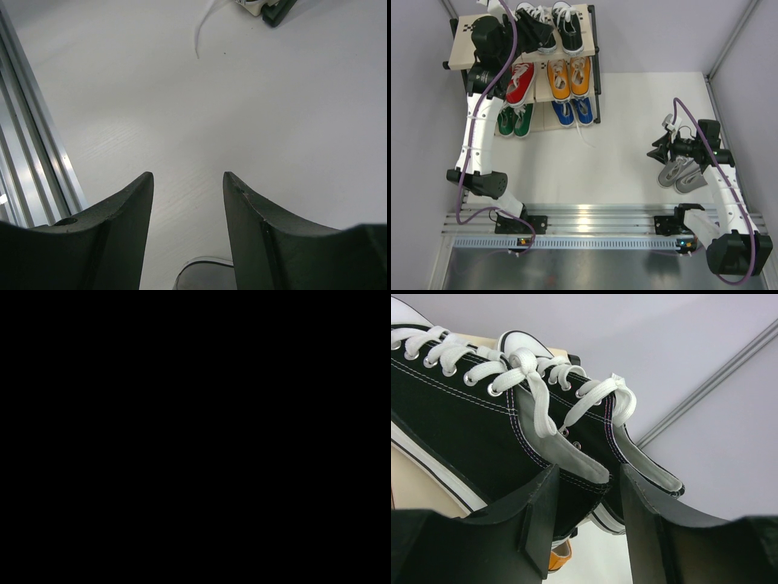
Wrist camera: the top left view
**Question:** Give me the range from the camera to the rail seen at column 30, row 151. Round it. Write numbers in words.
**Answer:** Thirty-seven centimetres

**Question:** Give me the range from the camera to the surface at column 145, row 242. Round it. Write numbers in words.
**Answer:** Twelve centimetres

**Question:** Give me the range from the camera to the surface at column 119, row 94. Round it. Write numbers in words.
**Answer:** Thirty-eight centimetres

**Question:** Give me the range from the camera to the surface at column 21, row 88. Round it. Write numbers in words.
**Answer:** Forty centimetres

